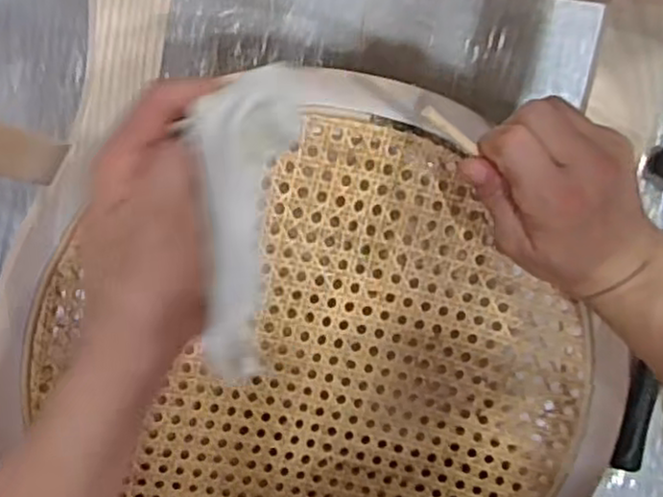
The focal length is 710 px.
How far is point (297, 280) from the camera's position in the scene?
1.643ft

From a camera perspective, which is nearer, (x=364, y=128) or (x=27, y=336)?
(x=27, y=336)

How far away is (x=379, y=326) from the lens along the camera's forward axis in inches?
20.28

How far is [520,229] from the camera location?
44.0 cm

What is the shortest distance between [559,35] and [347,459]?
388 millimetres

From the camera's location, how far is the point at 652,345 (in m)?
0.441

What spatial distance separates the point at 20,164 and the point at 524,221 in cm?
30.0

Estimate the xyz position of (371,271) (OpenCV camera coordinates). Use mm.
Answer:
(28, 17, 507)

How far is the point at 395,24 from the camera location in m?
0.608

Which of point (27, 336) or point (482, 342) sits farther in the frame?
point (482, 342)

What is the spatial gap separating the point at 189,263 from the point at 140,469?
26.4 centimetres

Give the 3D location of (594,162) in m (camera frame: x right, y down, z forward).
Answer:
(0.145, -0.046, 0.418)

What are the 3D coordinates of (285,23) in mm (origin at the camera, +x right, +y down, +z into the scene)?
(-39, -179, 584)

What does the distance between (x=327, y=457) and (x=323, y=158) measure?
225 mm

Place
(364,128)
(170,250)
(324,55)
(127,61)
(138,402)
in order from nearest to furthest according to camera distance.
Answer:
1. (170,250)
2. (138,402)
3. (127,61)
4. (364,128)
5. (324,55)

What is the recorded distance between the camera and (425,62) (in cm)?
60.8

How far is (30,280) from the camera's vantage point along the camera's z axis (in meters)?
0.443

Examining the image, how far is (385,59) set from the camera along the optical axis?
602 millimetres

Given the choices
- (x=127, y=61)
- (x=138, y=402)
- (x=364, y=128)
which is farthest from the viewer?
(x=364, y=128)

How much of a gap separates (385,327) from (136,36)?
258mm

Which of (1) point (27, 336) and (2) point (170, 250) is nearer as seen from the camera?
(2) point (170, 250)

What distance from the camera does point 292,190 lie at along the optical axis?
0.490 metres

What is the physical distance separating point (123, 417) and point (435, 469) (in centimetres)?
28.8
